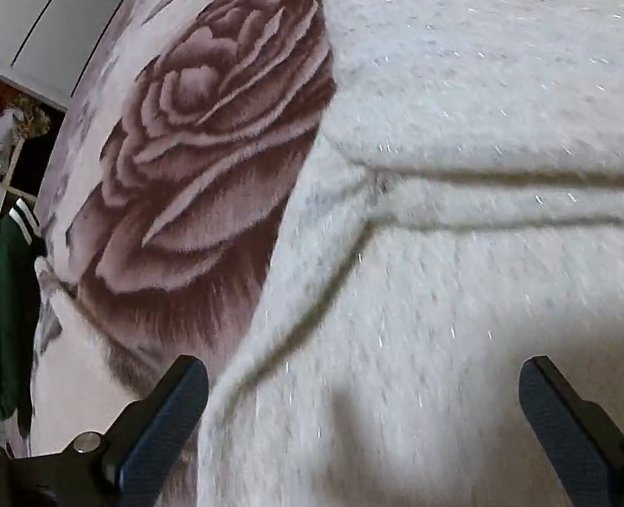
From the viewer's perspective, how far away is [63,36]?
1.225m

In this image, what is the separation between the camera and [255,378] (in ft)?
0.773

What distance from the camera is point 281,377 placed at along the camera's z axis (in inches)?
9.09

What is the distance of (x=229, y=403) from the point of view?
0.777 feet

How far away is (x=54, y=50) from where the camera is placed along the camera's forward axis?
1210 millimetres

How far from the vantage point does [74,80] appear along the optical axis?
1315mm

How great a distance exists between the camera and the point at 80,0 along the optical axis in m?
1.236

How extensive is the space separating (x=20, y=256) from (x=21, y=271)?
2.8 cm

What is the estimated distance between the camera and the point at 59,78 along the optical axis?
49.66 inches

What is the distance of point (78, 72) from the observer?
1.321 m

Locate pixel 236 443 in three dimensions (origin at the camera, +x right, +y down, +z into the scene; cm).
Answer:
(-5.1, 11.9, 23.2)

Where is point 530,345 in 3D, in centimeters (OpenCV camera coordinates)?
(10.0, 4.3, 16.2)

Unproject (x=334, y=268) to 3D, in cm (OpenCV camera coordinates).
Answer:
(1.3, 0.9, 23.0)
